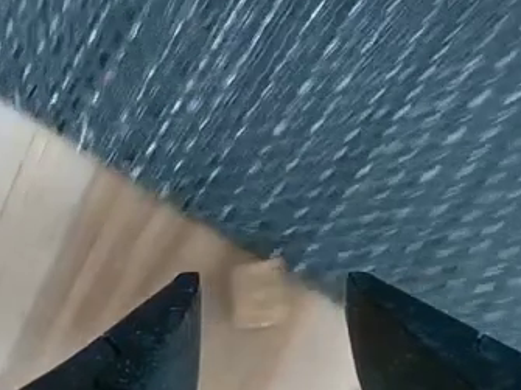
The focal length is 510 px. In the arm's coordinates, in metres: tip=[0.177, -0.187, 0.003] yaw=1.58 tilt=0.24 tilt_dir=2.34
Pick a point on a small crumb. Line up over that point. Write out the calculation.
Small crumb: pixel (258, 294)
Going straight down, the gripper lands at: (254, 267)
Error right in the image ≈ 0.002 m
Error up in the image ≈ -0.007 m
Image right, in the arm's axes = (cos(yaw), sin(yaw)) = (cos(1.58), sin(1.58)) = (-0.009, 1.000)
Image up, in the arm's axes = (-sin(yaw), cos(yaw)) = (-1.000, -0.009)
Move = error right · image right + error up · image up = 0.002 · (-0.009, 1.000) + (-0.007) · (-1.000, -0.009) = (0.007, 0.002) m
Goal = tip + move = (0.177, -0.187) + (0.007, 0.002) = (0.184, -0.185) m
Length of the move = √(0.007² + 0.002²) = 0.007 m
Lined up to begin with (within 0.02 m)? 0.007 < 0.02, so yes
